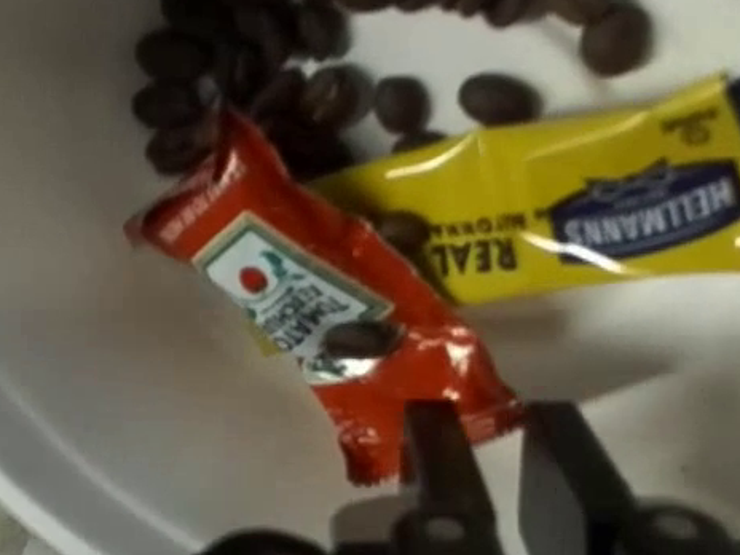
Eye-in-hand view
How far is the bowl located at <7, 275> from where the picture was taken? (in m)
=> About 0.185 m from the camera.
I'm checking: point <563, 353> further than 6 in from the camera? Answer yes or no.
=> yes
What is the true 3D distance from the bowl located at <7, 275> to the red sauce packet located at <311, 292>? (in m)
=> The distance is about 0.050 m.
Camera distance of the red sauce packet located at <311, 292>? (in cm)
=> Around 18.0 cm.
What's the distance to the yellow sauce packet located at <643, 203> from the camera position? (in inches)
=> The yellow sauce packet located at <643, 203> sits about 6.4 in away.
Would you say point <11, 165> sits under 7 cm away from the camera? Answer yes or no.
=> no
